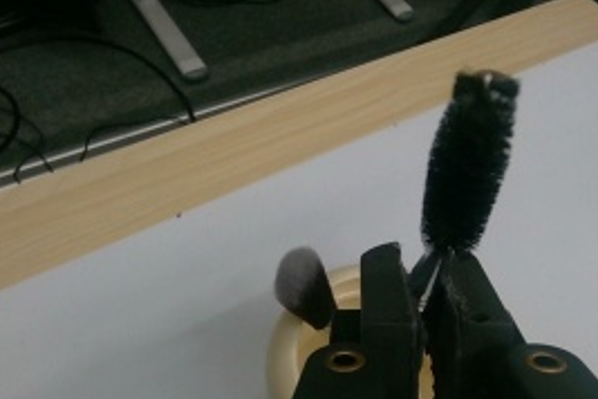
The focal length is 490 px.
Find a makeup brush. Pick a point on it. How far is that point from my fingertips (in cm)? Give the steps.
Where the fingertips would meet: pixel (413, 285), depth: about 11.4 cm
Makeup brush: pixel (301, 283), depth: about 20.1 cm
Ahead = object depth - fingertip depth = 20.1 - 11.4 = 8.7 cm
Right of the fingertips: about -3.9 cm
Down from the fingertips: about 0.5 cm
Straight-line distance = sqrt(ahead^2 + right^2 + down^2) = sqrt(8.7^2 + (-3.9)^2 + 0.5^2) = 9.5 cm
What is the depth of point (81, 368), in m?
0.292
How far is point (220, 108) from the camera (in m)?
1.309
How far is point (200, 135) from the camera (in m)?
0.423
